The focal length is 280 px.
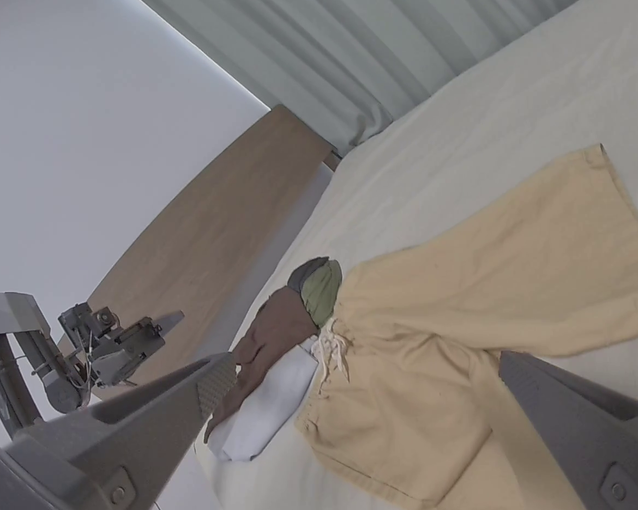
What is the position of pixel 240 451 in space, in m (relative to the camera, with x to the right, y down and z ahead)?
(-0.154, 0.364, 0.476)

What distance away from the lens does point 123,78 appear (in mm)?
1091

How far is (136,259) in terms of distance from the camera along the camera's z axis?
0.963 m

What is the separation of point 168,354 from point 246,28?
1411 millimetres

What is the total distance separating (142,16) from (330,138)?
52.85 inches

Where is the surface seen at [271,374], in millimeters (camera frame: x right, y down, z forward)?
(-96, 232, 544)

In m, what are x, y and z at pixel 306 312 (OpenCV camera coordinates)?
(-0.027, 0.123, 0.610)

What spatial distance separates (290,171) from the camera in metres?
1.342

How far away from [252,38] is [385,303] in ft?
4.520

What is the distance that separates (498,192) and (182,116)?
1.376m

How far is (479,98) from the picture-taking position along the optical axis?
62.2 cm

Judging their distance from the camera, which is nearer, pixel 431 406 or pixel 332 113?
pixel 431 406

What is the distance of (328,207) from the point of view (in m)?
1.089

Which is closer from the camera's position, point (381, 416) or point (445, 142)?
point (381, 416)

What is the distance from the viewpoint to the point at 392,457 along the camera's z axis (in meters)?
0.261

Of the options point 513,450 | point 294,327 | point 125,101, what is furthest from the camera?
point 125,101

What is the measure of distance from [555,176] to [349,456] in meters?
0.414

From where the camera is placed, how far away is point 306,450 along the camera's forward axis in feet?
1.266

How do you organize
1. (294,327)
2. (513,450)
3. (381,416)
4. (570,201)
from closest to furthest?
1. (513,450)
2. (570,201)
3. (381,416)
4. (294,327)

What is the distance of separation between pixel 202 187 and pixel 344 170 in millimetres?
634

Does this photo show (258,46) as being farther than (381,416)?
Yes

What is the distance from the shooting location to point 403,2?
769 millimetres

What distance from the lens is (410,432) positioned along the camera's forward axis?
257mm
